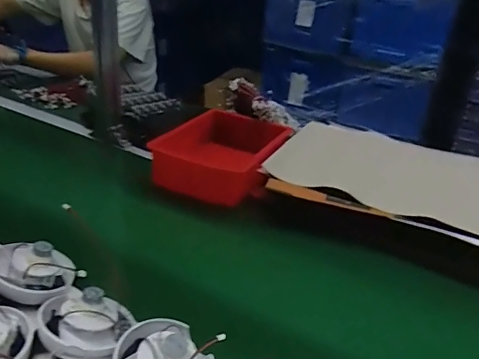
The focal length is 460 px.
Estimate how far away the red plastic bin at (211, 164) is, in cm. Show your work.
Edges: (147, 143), (284, 143)
True size ≈ 29.2 cm
Apparent size = 284 - 147 = 137 px
Depth = focal length * true size / apparent size = 460 * 29.2 / 137 = 98.0 cm
